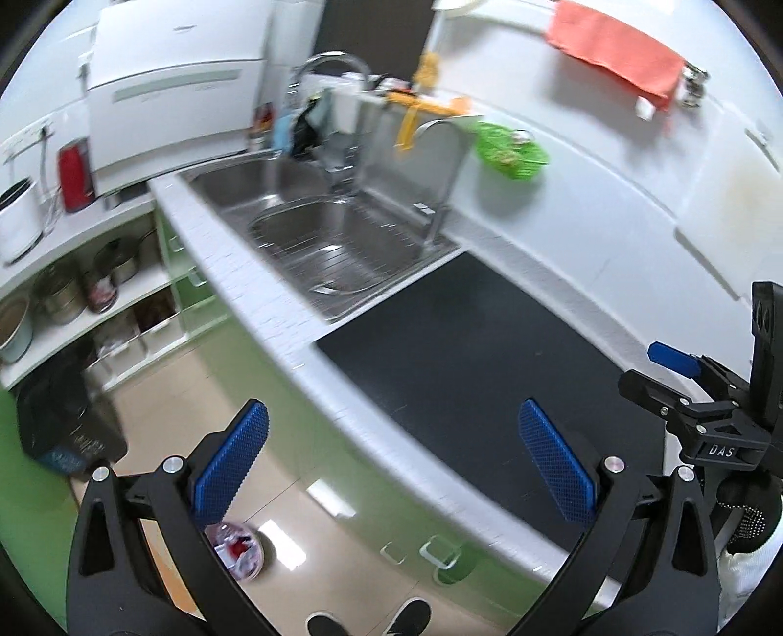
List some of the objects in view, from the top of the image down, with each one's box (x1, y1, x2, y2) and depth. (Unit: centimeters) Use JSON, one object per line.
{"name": "chrome faucet", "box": [287, 51, 371, 193], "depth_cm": 67.9}
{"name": "yellow cloth", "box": [387, 92, 470, 152], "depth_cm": 53.0}
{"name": "chrome faucet", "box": [413, 119, 470, 247], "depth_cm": 61.5}
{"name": "green plastic basket", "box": [475, 122, 549, 181], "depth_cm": 46.7}
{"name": "stainless steel sink", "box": [184, 154, 456, 320], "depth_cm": 77.2}
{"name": "black counter mat", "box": [318, 254, 664, 550], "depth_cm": 43.2}

